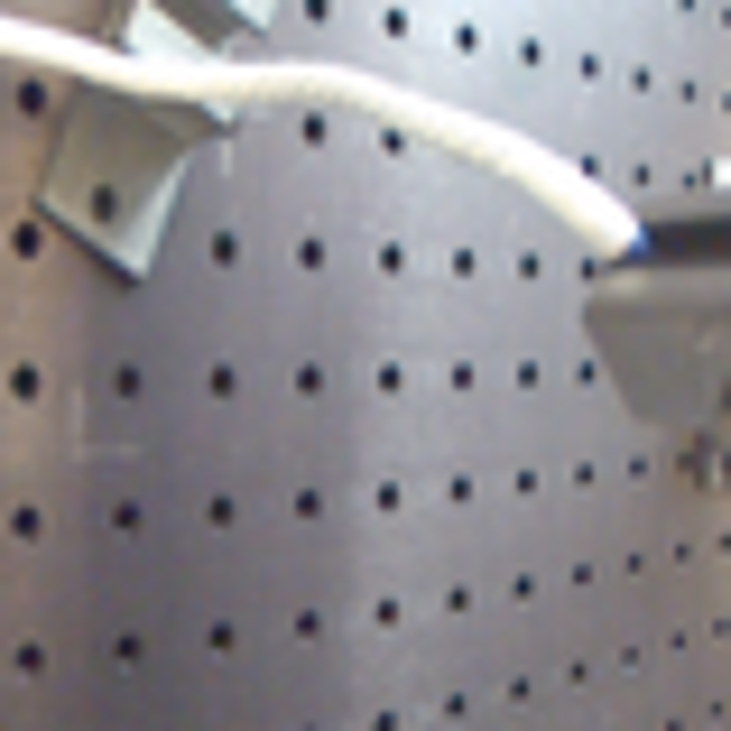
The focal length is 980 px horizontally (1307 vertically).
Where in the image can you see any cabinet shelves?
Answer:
I can't tell, because I don't see any cabinet shelves.
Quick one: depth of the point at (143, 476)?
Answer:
The picture puts the point at (143, 476) at a depth of 225 mm.
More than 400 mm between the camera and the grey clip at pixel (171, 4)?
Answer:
no
